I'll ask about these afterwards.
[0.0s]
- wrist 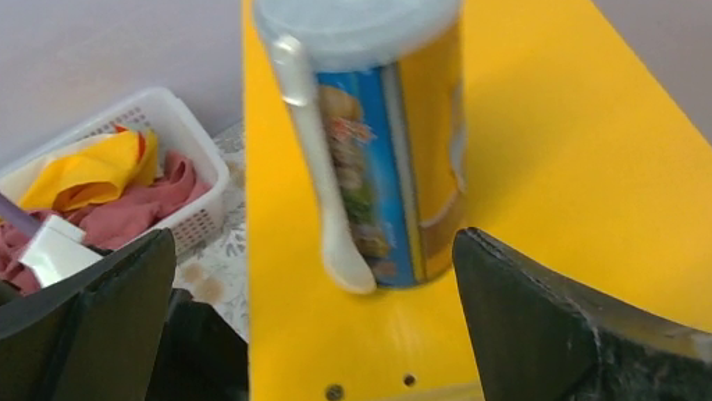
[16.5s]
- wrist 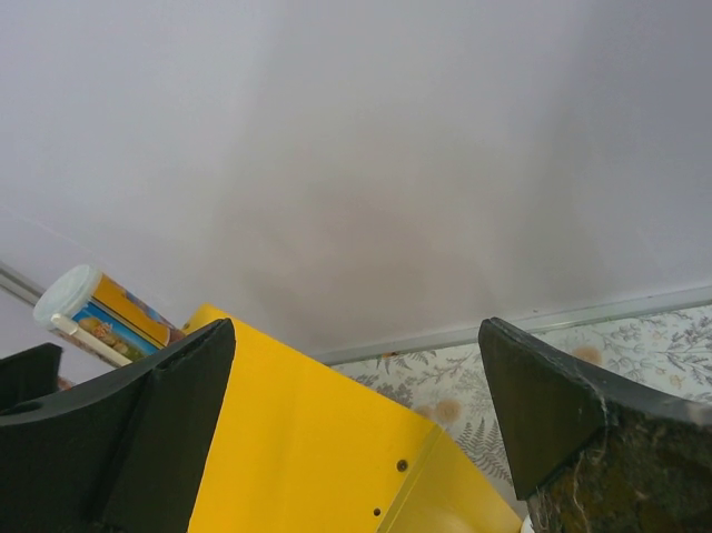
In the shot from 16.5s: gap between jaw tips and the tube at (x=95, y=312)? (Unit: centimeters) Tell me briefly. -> Something like 31.2 cm.
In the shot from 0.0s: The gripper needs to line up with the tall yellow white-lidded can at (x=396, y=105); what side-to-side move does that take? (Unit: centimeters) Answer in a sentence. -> That's 2.6 cm to the right.
